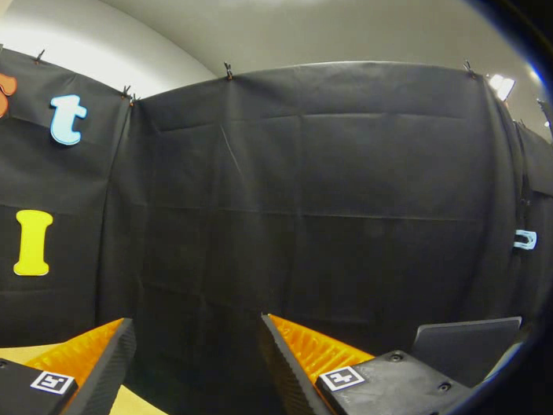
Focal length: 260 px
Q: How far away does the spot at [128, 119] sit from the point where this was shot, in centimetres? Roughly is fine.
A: About 114 cm
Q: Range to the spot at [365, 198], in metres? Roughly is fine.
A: About 0.79 m
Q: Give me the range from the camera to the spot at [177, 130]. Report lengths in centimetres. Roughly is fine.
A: About 103 cm
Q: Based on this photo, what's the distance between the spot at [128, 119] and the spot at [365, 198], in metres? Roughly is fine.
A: About 1.27 m
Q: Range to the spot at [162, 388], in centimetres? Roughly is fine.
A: About 81 cm
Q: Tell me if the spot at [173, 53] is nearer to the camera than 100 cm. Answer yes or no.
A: No
